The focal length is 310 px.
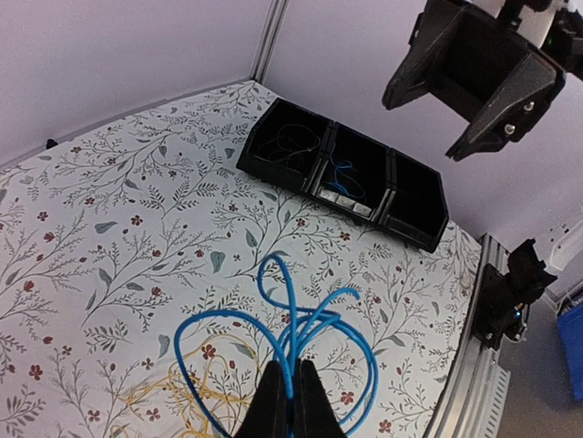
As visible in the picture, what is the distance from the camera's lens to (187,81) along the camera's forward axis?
25.08 inches

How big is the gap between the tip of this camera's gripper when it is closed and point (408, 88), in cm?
14.5

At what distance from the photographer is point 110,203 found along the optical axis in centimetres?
38.9

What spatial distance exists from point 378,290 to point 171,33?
0.595m

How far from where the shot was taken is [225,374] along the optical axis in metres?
0.298

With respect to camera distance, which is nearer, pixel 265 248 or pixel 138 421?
pixel 138 421

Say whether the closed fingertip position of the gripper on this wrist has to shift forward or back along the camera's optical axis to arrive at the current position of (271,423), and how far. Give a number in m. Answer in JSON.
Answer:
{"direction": "back", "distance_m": 0.035}

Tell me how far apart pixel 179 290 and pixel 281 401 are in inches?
12.08

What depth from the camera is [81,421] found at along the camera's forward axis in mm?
211

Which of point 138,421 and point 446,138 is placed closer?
point 138,421

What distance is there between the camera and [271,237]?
1.449 ft

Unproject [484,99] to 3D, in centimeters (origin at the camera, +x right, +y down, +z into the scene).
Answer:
(12.5, -7.4, 16.3)

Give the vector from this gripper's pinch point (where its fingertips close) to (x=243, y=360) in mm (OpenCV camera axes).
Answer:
(-50, 109, 221)

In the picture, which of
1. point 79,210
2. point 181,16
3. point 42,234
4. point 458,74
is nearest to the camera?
point 458,74

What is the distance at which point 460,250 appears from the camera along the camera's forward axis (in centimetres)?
56.7

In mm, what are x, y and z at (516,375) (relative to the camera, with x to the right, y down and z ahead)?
(400, 281, 392)

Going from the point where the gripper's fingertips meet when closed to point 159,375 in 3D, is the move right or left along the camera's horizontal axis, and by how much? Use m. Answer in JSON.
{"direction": "left", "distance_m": 0.133}

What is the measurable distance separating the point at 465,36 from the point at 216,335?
353 mm

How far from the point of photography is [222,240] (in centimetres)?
41.3

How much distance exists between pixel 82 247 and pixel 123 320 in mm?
114

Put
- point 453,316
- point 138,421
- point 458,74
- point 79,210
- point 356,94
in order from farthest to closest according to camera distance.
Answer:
1. point 356,94
2. point 453,316
3. point 79,210
4. point 138,421
5. point 458,74

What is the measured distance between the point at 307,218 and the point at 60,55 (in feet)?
1.599

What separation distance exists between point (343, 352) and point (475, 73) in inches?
13.01

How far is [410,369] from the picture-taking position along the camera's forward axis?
36.3cm

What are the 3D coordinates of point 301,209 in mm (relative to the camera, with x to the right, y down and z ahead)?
(22, -9, 501)

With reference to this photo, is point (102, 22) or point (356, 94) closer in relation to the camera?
point (102, 22)

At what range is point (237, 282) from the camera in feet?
1.241
